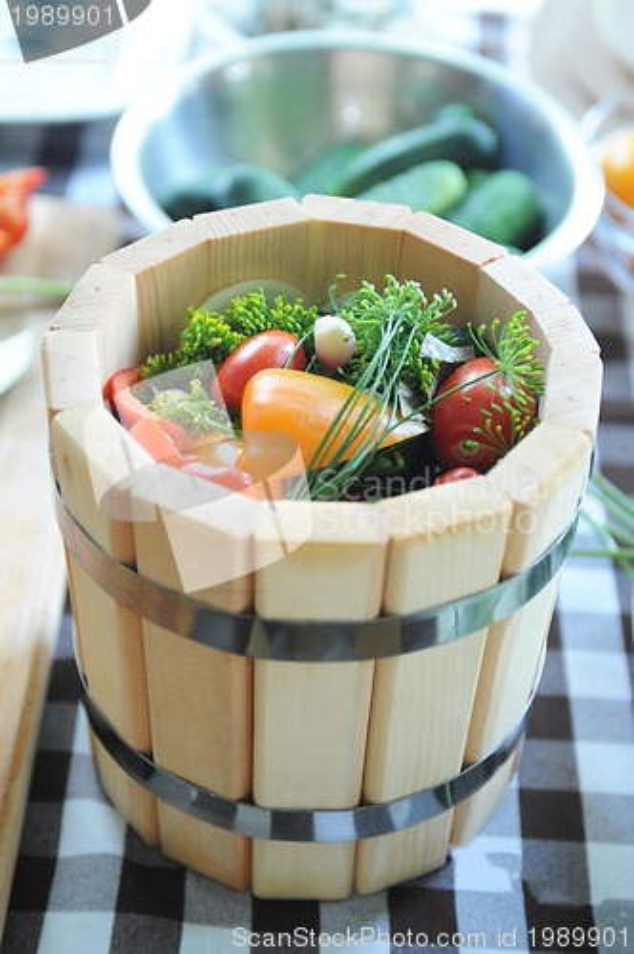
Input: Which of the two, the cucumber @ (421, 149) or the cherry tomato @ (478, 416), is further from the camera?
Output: The cucumber
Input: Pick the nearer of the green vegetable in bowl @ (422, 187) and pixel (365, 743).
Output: Pixel (365, 743)
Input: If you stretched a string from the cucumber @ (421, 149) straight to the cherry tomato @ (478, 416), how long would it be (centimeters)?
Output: 37.6 centimeters
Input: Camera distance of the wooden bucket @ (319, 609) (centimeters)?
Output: 71.4 centimeters
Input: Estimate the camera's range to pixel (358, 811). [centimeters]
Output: 79.6 centimeters
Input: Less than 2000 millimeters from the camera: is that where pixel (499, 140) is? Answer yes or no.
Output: Yes
